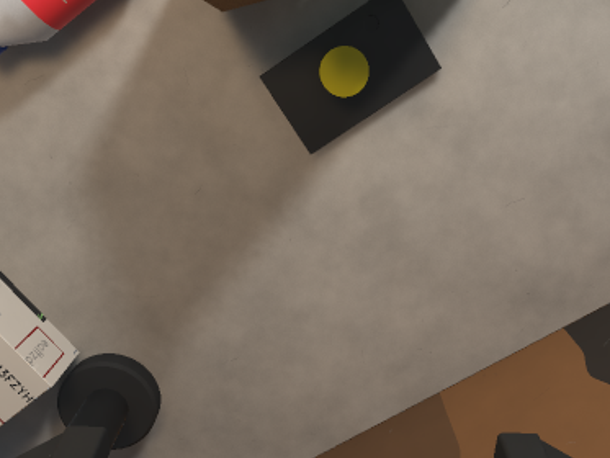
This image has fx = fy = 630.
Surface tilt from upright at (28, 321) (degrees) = 0
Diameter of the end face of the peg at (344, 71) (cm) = 3.7
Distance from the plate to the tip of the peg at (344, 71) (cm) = 2.6
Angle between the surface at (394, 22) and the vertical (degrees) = 90
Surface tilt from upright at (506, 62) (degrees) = 90
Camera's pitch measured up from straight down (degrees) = 14
